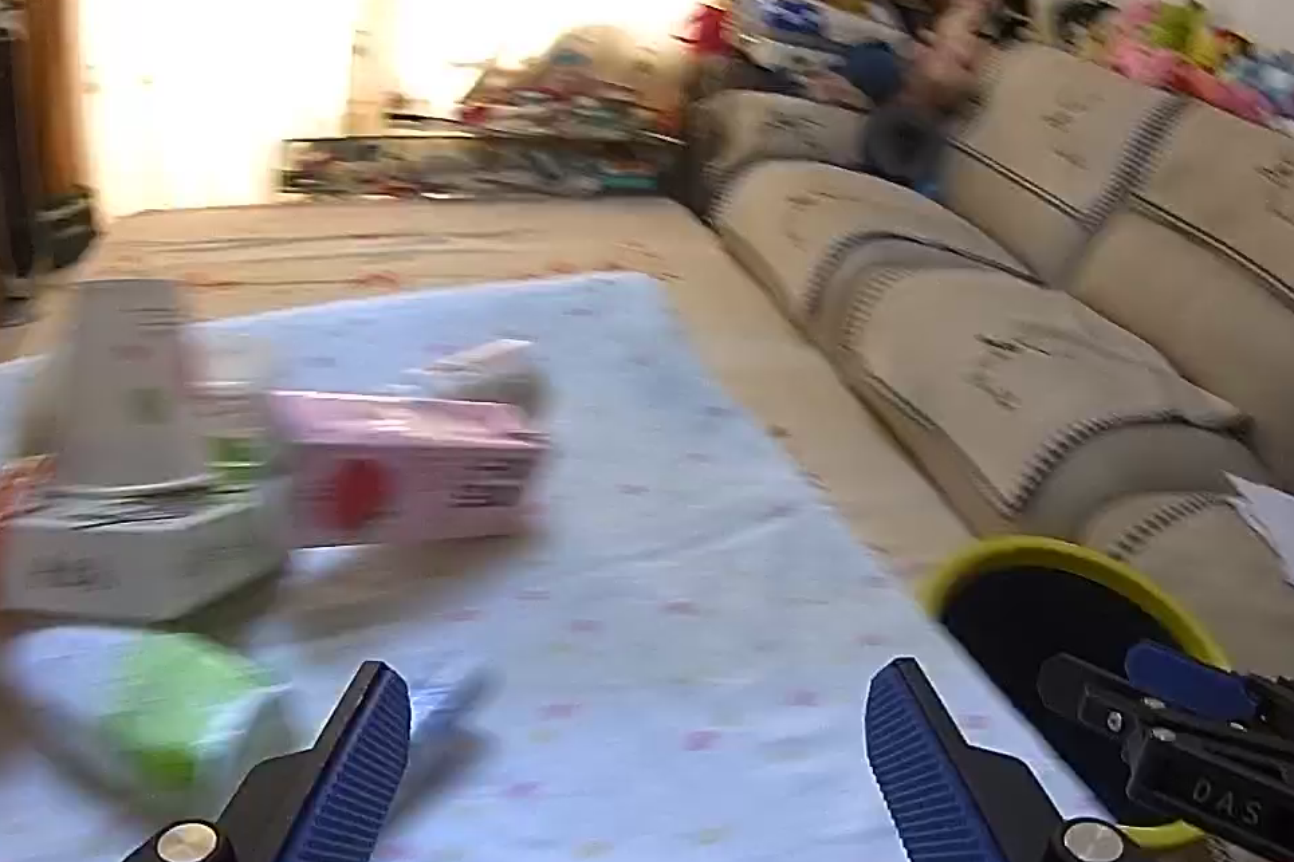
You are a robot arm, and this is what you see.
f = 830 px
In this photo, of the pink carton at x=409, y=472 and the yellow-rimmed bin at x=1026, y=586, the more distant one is the yellow-rimmed bin.
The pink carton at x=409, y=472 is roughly 6.3 centimetres across.
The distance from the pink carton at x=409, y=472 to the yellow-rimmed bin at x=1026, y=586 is 40.4 centimetres.
